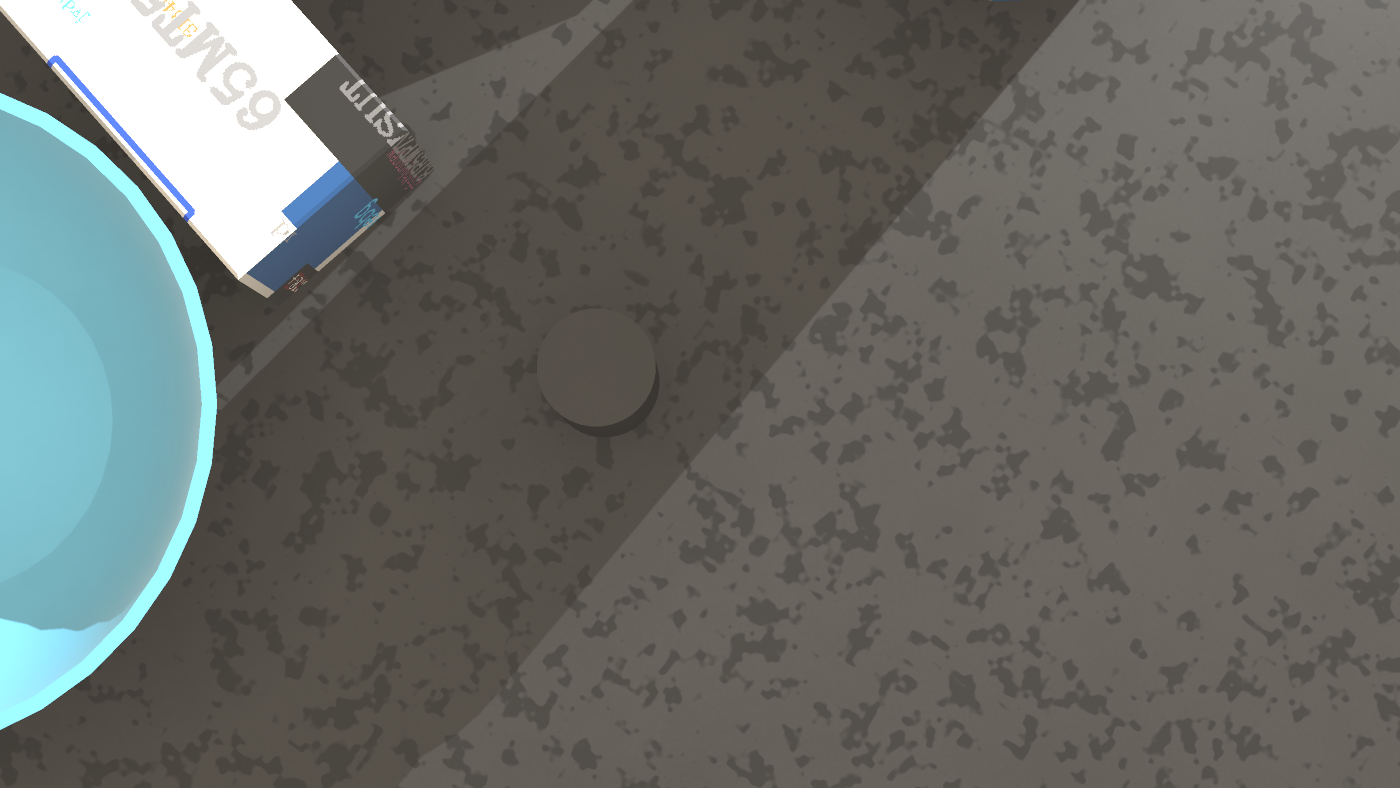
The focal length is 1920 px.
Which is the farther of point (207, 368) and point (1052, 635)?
point (1052, 635)

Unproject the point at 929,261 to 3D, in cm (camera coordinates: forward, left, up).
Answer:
(42.1, -5.0, 2.9)

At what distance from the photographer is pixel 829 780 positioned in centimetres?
41.1

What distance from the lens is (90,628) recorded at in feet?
1.269

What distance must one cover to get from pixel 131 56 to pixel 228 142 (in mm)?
27

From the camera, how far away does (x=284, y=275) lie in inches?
15.89

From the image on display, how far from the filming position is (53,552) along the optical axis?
1.347 feet

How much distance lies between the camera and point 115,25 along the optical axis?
387 millimetres

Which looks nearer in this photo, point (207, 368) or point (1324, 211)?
point (207, 368)

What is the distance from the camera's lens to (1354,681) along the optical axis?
1.353 ft

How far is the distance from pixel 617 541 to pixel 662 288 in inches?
2.21

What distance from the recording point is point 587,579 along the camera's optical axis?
0.415 m

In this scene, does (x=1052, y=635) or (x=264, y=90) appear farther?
(x=1052, y=635)

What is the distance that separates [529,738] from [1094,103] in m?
0.186

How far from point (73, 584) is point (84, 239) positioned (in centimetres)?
7.3

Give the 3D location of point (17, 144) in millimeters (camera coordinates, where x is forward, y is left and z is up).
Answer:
(393, 140, 51)

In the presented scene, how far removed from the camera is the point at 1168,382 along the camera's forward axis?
0.418 metres

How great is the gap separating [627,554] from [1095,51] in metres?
0.152

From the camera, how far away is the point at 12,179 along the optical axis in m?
0.403

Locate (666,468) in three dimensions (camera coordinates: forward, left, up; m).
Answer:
(0.417, 0.007, -0.016)

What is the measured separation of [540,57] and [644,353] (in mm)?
80
